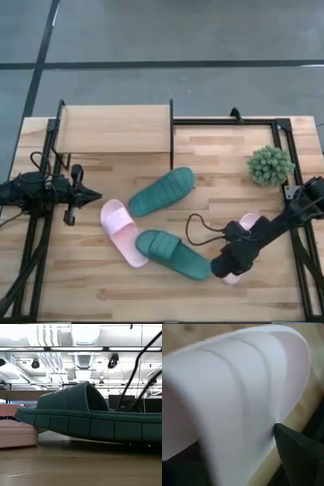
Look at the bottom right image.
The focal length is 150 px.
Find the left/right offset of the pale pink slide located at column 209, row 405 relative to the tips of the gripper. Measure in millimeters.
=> 26 left
